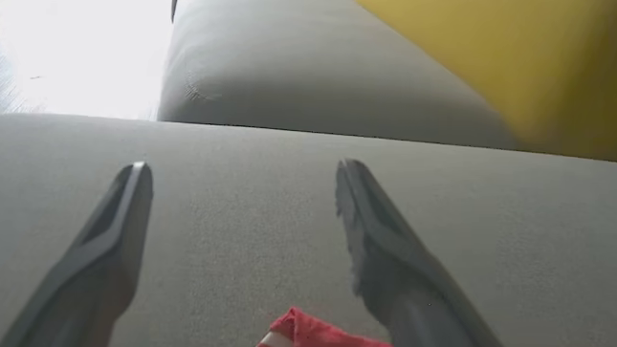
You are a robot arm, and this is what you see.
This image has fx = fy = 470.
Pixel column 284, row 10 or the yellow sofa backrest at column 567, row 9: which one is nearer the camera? The yellow sofa backrest at column 567, row 9
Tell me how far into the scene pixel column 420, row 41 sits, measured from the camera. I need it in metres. 1.200 m
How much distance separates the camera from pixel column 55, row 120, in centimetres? 46.9 cm
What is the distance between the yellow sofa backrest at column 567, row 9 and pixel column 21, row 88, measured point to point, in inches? 53.3 in
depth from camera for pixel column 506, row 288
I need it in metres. 0.360 m
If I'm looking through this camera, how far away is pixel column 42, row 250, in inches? 11.6 in
